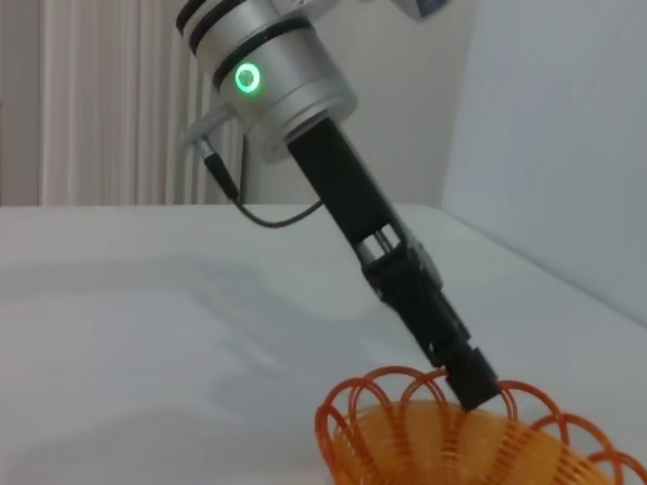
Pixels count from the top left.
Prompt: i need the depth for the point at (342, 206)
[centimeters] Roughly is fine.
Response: 38cm

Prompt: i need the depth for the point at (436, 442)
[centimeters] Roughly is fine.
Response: 42cm

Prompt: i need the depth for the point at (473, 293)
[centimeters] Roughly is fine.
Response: 67cm

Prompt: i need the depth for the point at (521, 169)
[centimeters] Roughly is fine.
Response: 77cm

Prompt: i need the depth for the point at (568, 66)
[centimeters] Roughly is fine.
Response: 71cm

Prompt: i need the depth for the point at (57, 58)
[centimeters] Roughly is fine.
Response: 169cm

